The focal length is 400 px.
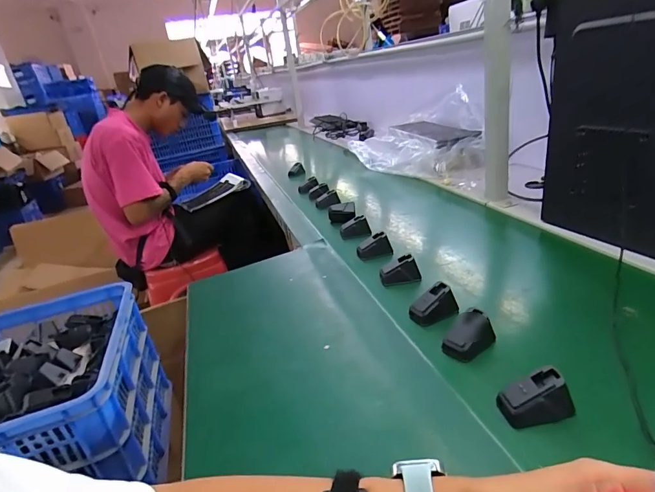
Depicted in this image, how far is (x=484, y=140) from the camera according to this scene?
1169 millimetres

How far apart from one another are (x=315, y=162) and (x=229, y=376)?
6.095 feet

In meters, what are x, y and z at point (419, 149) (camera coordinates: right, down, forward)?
(0.286, -0.298, 1.234)

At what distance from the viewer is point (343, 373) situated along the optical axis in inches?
19.61

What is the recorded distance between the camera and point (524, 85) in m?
0.961

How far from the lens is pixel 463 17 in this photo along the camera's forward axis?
1583mm

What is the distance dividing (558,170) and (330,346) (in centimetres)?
61.0

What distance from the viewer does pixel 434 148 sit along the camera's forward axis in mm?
1187

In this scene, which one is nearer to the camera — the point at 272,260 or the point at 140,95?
the point at 272,260

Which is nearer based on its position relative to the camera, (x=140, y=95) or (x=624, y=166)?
(x=624, y=166)

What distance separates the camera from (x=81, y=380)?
0.695 metres

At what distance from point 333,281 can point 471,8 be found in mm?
1355

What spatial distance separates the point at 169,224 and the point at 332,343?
1.123m

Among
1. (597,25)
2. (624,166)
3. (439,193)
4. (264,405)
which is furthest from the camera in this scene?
(439,193)

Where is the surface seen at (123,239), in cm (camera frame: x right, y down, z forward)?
(-74.7, -2.1, 149.7)

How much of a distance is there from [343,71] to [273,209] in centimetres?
160.6

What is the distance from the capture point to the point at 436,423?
0.407 metres

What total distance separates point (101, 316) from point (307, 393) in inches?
26.37

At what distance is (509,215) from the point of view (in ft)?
2.853

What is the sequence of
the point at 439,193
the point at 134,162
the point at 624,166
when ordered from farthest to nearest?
the point at 134,162, the point at 439,193, the point at 624,166

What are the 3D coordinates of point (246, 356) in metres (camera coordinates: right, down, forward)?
(-0.115, 0.157, 0.573)

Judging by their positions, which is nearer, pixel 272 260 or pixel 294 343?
pixel 294 343

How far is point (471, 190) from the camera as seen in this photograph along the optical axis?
3.414 feet
